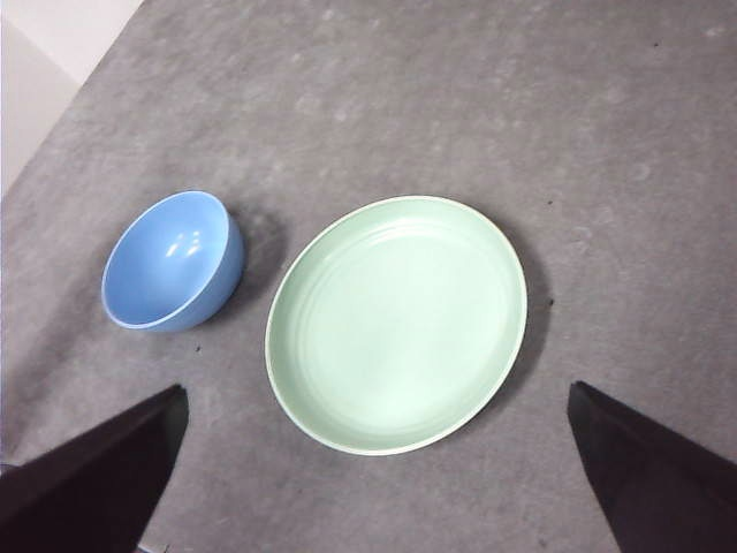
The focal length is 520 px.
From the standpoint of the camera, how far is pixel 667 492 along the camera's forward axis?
87mm

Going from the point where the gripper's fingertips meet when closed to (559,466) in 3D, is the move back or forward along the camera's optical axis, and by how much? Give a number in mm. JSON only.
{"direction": "forward", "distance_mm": 184}

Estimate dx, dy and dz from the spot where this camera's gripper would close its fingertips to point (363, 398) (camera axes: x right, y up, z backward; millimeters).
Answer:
(-11, -59, -248)

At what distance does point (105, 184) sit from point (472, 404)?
1.803 feet

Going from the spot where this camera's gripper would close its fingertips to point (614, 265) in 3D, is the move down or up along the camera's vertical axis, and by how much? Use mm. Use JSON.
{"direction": "up", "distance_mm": 36}

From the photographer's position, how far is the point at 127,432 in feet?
0.321

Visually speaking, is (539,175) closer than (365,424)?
No

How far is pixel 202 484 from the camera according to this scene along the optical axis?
1.298ft

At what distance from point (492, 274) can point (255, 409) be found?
0.691ft

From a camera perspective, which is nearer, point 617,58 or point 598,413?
point 598,413

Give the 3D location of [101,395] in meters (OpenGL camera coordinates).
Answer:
(-0.254, -0.112, -0.482)

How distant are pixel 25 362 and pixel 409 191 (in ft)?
1.447

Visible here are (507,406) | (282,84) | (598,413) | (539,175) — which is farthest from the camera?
(282,84)

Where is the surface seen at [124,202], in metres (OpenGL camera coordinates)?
(-0.298, 0.086, -0.616)

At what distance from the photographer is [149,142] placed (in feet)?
2.156

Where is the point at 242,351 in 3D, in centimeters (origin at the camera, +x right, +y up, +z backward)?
(-11.5, -6.5, -44.0)

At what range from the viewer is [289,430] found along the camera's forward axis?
389mm

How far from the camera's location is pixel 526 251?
0.381 metres

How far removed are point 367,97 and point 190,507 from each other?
404 millimetres

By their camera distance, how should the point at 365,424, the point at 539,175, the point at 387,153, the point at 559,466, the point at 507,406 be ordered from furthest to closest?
the point at 387,153
the point at 539,175
the point at 365,424
the point at 507,406
the point at 559,466

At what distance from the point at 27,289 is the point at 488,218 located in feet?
1.771

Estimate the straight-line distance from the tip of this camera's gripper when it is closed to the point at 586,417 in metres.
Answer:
0.045

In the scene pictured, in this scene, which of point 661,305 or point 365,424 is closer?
point 661,305

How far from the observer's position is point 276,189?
521 mm

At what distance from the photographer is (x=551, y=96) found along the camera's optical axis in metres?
0.437

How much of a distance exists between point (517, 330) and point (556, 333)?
0.033 meters

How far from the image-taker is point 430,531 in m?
0.319
